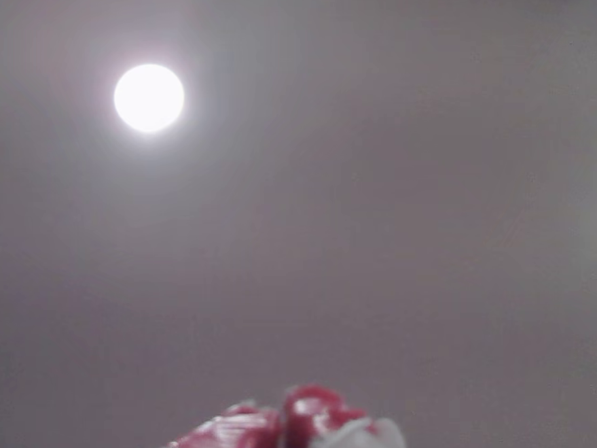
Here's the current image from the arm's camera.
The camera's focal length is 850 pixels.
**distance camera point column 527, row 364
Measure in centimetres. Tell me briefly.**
Looks like 118.8 centimetres.

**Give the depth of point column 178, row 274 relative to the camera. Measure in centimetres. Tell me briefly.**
114.0 centimetres from the camera.

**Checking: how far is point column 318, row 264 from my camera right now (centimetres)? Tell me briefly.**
Around 117.1 centimetres.

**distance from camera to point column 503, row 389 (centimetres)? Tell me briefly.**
117.5 centimetres or so.

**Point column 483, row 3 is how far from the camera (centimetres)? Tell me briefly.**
Depth: 128.0 centimetres.

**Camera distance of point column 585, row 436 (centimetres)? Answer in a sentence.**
It's about 118.0 centimetres away.

